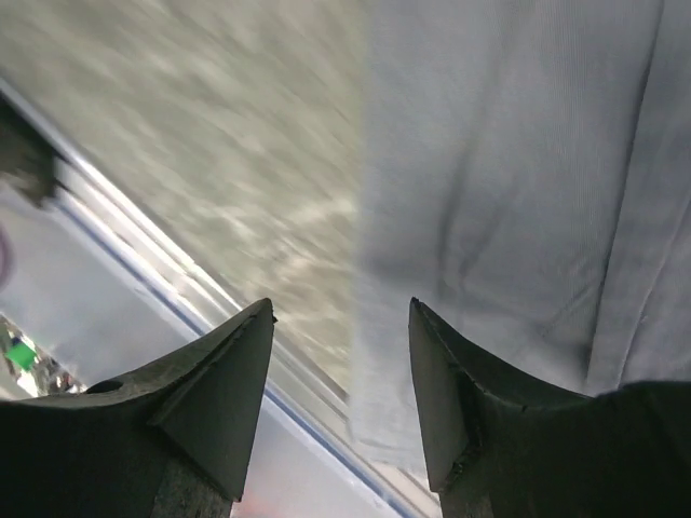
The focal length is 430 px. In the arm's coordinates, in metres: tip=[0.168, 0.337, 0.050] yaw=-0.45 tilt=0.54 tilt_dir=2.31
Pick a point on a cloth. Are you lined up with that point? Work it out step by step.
Cloth: pixel (526, 189)
Going straight down, the gripper lands at: (385, 252)
Offset right in the image ≈ 0.046 m
Offset up in the image ≈ 0.042 m
Image right, in the arm's axes = (cos(yaw), sin(yaw)) = (cos(-0.45), sin(-0.45)) = (0.900, -0.435)
Image up, in the arm's axes = (-sin(yaw), cos(yaw)) = (0.435, 0.900)
Move = offset right × image right + offset up × image up = 0.046 × (0.900, -0.435) + 0.042 × (0.435, 0.900) = (0.060, 0.018) m
New position = tip + move = (0.168, 0.337) + (0.060, 0.018) = (0.228, 0.355) m
Length of the move = √(0.060² + 0.018²) = 0.063 m
Lined up (within 0.02 m)? 0.063 ≥ 0.02, so no
